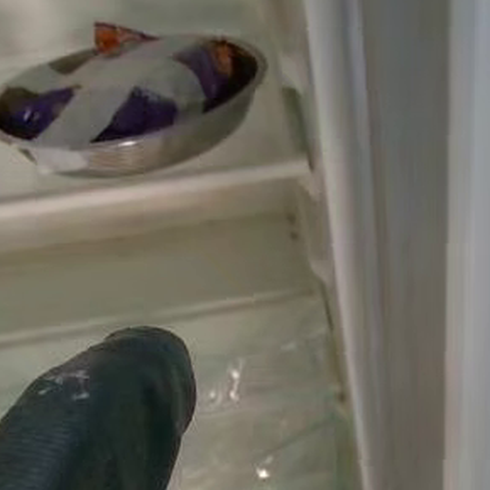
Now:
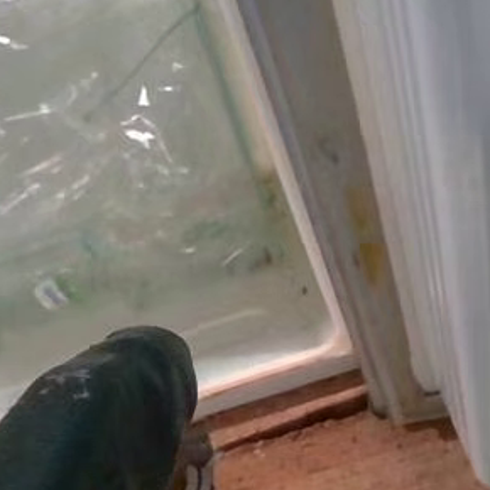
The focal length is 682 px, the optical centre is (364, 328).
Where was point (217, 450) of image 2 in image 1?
out of view
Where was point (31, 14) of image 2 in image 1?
[213, 417]
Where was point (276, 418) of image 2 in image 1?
out of view
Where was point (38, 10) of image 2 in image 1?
[218, 416]
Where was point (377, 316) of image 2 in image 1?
out of view
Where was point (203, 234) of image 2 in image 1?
out of view
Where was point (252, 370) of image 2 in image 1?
out of view
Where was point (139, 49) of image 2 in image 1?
[276, 434]
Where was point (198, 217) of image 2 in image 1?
out of view
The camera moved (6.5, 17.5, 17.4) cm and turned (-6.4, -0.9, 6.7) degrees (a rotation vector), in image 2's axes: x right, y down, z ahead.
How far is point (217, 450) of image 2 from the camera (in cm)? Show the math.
Match in image 1: out of view, so can't triangulate
Depth by eye ≈ 47.3 cm
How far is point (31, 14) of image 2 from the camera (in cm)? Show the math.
Match in image 1: (213, 417)
Lens distortion: too large to triangulate
Depth by eye ≈ 32.8 cm
